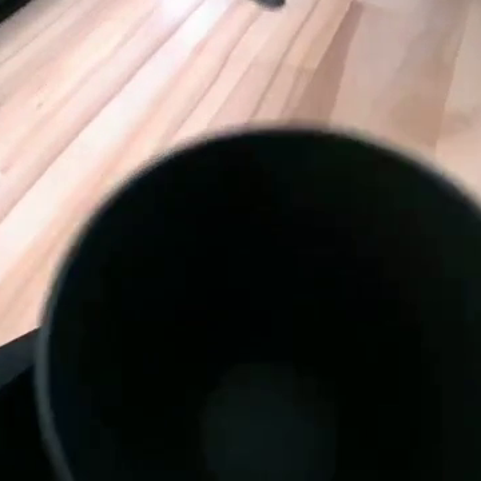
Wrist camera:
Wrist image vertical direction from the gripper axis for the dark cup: down
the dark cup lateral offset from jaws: right: 1.2 cm
